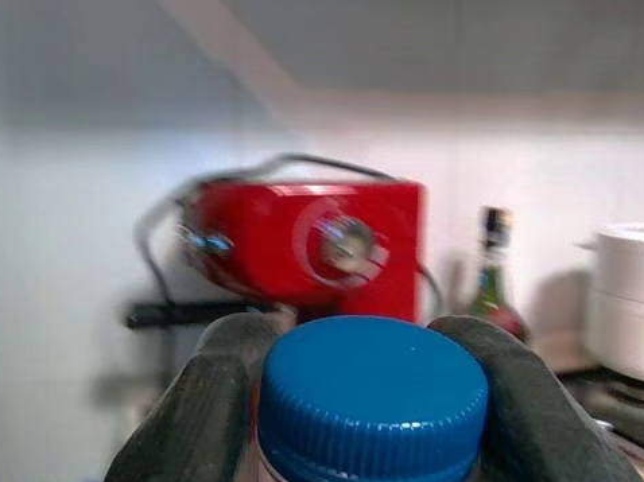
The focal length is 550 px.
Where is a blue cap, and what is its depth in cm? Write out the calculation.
Location: (375, 401)
Edges: (261, 400), (481, 428)
Size in the image = sqrt((481 - 261)^2 + (428 - 400)^2) = 222 px
True size ≈ 2.7 cm
Depth = focal length * true size / size in the image = 550 * 2.7 / 222 = 6.7 cm
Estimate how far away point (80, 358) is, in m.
0.61
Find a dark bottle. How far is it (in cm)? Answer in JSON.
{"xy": [491, 306], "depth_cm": 64.7}
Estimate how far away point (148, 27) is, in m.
0.58
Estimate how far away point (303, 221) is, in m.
0.44
